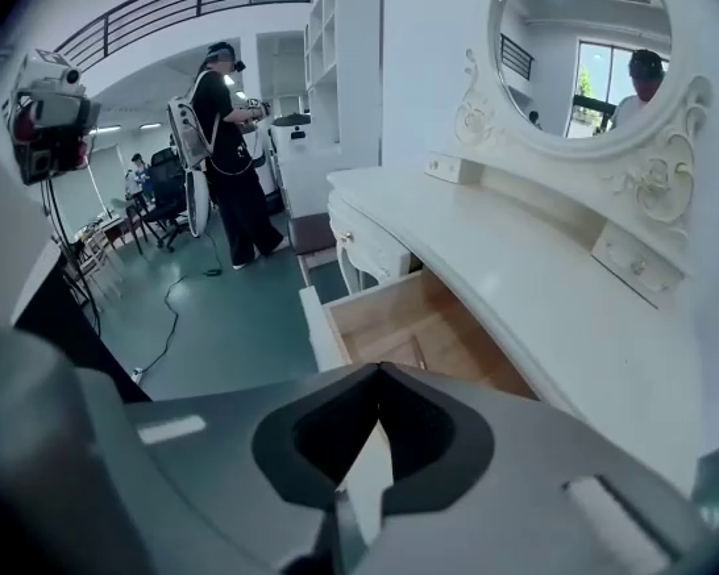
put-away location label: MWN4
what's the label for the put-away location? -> the put-away location is labelled MWN4.
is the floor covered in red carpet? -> no, it's a smooth green floor.
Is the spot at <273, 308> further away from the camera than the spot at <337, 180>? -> Yes.
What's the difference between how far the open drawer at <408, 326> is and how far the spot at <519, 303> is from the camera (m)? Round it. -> 0.15 meters.
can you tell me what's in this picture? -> a gripper is in front of a white vanity table with an open drawer and a mirror, while a person wearing a backpack stands in the room behind it.
